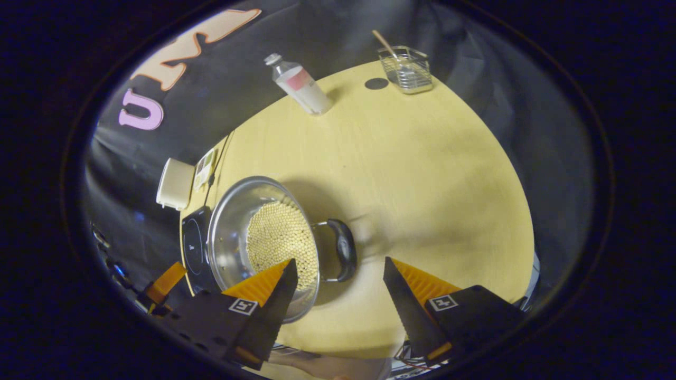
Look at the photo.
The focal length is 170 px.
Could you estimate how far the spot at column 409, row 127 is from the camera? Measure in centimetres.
24.6
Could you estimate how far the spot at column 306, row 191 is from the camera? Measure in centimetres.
29.4
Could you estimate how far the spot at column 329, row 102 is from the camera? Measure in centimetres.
32.3
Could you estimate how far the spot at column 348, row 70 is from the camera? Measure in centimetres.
35.8
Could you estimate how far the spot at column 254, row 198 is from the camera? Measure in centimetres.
29.2
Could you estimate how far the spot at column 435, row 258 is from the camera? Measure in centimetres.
18.1
